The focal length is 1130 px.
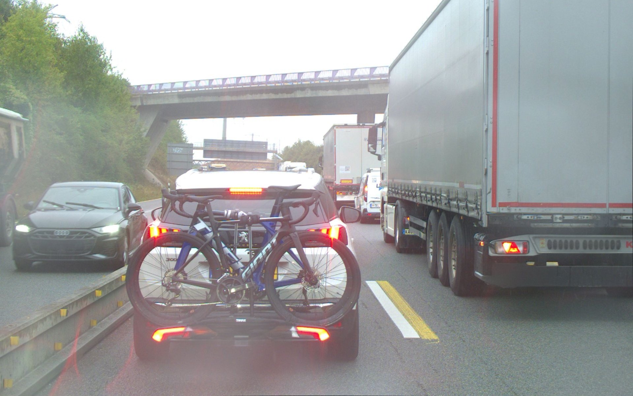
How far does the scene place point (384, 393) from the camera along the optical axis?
25.9ft

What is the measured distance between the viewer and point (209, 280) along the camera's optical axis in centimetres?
813

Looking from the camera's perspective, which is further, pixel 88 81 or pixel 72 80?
pixel 88 81

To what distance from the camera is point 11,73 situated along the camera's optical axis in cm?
5197

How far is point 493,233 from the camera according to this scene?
11621mm

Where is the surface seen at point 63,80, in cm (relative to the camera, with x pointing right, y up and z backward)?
(-1440, 646, -6473)

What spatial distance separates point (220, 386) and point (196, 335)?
39 cm

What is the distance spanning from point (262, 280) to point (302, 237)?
16.1 inches

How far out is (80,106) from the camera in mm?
65579

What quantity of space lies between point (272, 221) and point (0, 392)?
7.20 feet

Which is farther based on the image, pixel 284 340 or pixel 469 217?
pixel 469 217

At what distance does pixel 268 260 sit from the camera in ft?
25.7

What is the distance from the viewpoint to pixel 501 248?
11598 mm

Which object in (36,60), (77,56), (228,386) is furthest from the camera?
(77,56)

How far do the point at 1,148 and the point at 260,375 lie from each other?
1635 centimetres

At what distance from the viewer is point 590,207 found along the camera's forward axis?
11503 mm

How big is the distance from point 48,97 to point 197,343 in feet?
164

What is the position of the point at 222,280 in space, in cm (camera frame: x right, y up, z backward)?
(-64, -60, -788)

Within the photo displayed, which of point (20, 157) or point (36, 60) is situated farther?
point (36, 60)

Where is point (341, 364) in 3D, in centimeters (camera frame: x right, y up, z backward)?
(18, -117, -779)

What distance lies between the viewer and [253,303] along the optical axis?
25.8 ft

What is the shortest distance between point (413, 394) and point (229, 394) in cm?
129

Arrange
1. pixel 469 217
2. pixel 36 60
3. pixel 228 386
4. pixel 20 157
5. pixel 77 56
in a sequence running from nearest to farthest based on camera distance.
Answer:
pixel 228 386
pixel 469 217
pixel 20 157
pixel 36 60
pixel 77 56
